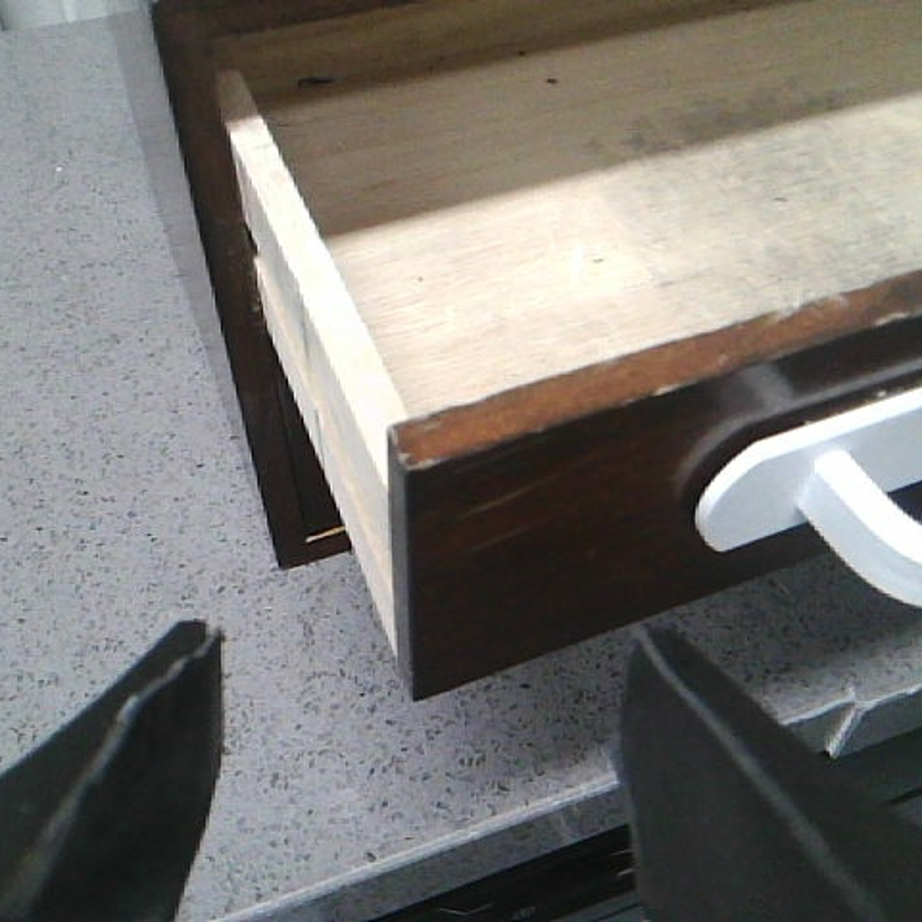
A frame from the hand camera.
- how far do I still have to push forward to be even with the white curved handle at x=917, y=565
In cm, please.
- 4.2 cm
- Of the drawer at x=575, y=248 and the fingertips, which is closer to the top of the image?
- the drawer at x=575, y=248
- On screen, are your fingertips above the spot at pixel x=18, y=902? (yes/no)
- yes
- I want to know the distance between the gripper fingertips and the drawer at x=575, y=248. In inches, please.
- 7.6 in
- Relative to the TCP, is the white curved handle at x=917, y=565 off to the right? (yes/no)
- yes
